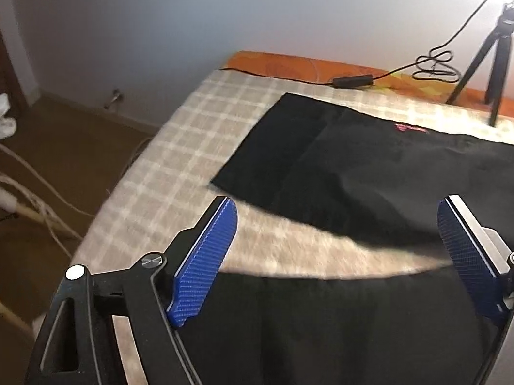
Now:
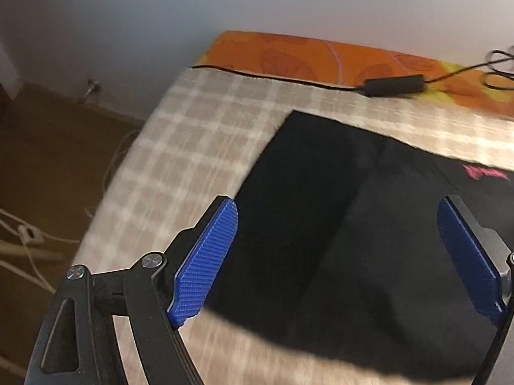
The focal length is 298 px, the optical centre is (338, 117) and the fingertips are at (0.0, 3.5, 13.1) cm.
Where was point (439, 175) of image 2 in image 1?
[377, 126]
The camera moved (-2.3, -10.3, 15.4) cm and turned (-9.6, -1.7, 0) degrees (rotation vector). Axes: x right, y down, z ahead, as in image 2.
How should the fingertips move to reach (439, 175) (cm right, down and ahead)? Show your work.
Same point in image 1: (377, 126)
Lens distortion: small
With the camera's turn undone = (377, 126) rotated by (9.6, 1.7, 0) degrees = (386, 76)
Disparity in y = 76 - 175 = -99 px
Pixels from centre = 76 - 117 = -41 px
Depth = (focal length * move down - pixels from centre * move ahead) / disparity = (298 * (-10.3) - (-41) * 15.4) / (-99) = (-3069.4 - (-631.4)) / (-99) = -2438 / (-99) = 24.6 cm
Right of the camera: about 8.8 cm
Down from the camera: about 5.1 cm
Offset = (right, down, depth) - fingertips = (8.8, 5.1, 24.6) - (0.0, 3.5, 13.1) = (8.8, 1.6, 11.5) cm
Between the fingers? no
